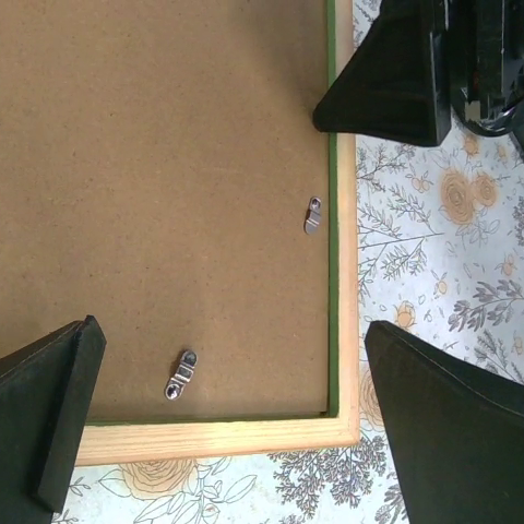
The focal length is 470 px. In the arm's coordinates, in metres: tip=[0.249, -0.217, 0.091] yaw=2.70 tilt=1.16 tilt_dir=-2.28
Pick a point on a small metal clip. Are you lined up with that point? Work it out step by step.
Small metal clip: at (183, 373)
Spot straight below the gripper: (151, 337)
Gap right in the picture ≈ 0.016 m
Gap up in the picture ≈ -0.016 m
Picture right, in the arm's axes = (cos(yaw), sin(yaw)) = (cos(2.70), sin(2.70)) = (-0.904, 0.427)
Picture up, in the arm's axes = (-sin(yaw), cos(yaw)) = (-0.427, -0.904)
Move = gap right × picture right + gap up × picture up = 0.016 × (-0.904, 0.427) + (-0.016) × (-0.427, -0.904) = (-0.008, 0.021) m
Target = tip + move = (0.249, -0.217) + (-0.008, 0.021) = (0.241, -0.196) m
Distance to move = √((-0.008)² + 0.021²) = 0.022 m
Lined up (within 0.02 m)? 0.022 ≥ 0.02, so no
